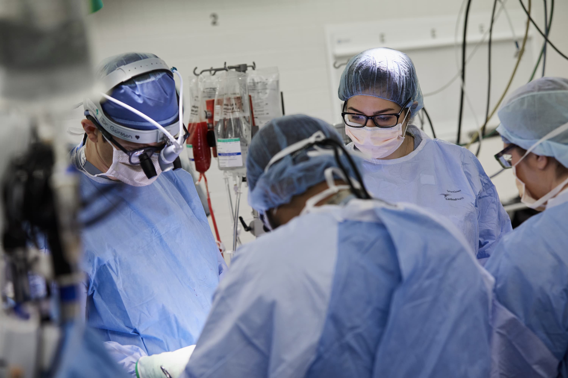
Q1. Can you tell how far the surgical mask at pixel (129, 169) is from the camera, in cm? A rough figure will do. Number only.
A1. 148

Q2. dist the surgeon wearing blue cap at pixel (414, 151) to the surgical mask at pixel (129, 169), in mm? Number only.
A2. 722

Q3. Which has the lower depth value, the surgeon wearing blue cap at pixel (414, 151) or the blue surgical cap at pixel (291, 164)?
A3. blue surgical cap

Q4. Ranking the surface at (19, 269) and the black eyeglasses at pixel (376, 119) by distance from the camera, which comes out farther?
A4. black eyeglasses at pixel (376, 119)

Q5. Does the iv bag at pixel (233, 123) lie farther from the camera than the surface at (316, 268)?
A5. yep

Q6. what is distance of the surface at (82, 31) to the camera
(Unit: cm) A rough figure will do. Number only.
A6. 98

